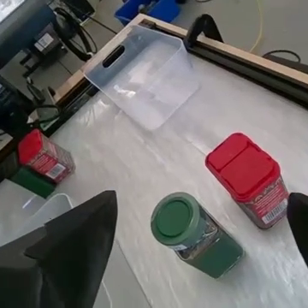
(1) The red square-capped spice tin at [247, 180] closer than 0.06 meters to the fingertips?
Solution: nope
